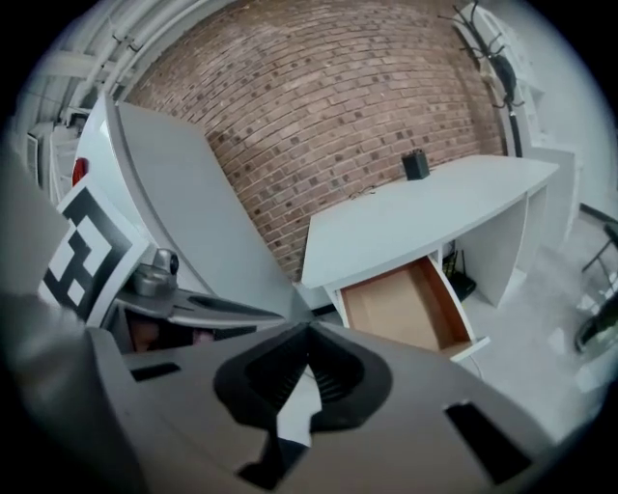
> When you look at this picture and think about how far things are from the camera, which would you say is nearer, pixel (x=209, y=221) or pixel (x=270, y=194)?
Pixel (x=209, y=221).
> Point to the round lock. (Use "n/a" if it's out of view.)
n/a
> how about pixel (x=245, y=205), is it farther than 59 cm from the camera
Yes.
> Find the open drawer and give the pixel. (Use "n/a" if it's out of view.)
(x=402, y=307)
